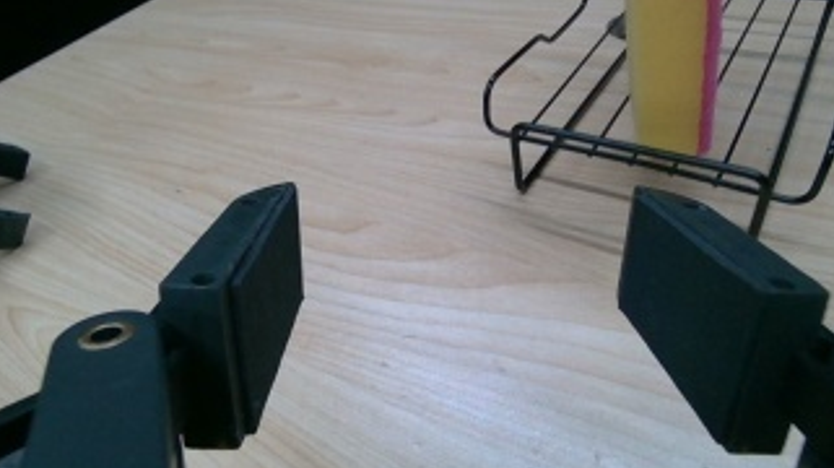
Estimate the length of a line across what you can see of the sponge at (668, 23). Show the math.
Real span ≈ 3.2 cm
Edges: (627, 23), (720, 23)
Span in pixels = 720 - 627 = 93 px
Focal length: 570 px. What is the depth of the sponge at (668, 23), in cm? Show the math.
Distance from the camera = focal length * real span / span in pixels = 570 * 3.2 / 93 = 19.6 cm
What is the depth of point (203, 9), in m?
0.606
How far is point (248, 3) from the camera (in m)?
0.590
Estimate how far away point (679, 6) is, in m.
0.199
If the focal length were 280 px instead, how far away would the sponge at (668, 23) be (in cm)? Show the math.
Distance from the camera = focal length * real span / span in pixels = 280 * 3.2 / 93 = 9.6 cm
